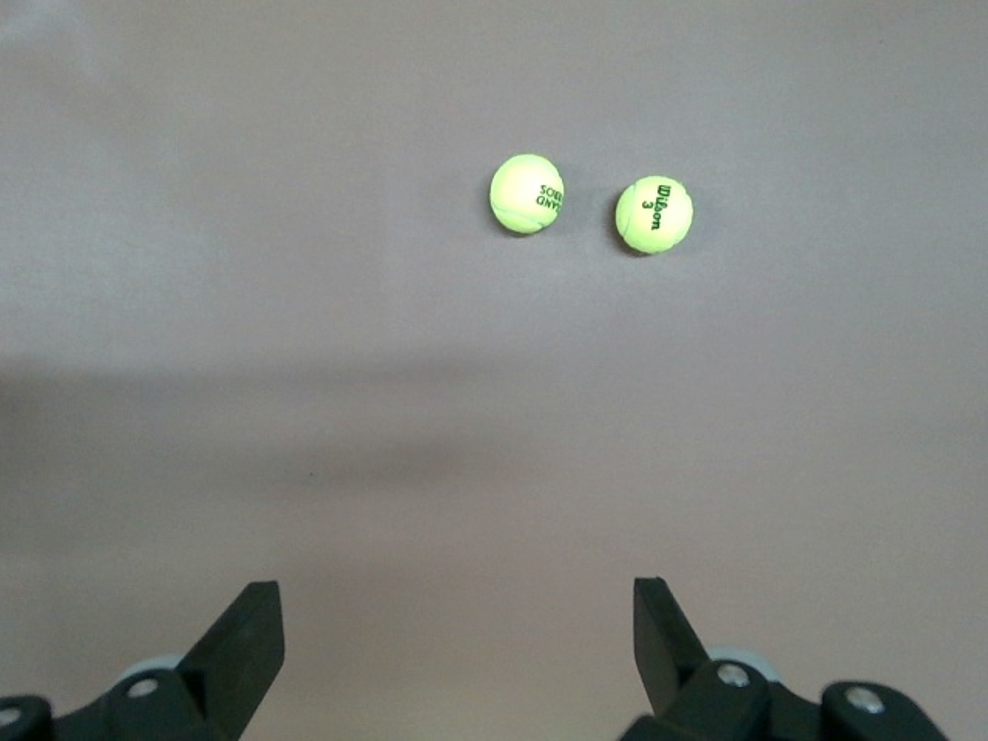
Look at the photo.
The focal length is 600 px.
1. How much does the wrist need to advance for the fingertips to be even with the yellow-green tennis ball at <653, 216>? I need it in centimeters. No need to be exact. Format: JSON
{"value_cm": 38}
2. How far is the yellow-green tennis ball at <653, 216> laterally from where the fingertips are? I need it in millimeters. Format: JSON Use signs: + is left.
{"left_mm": -153}
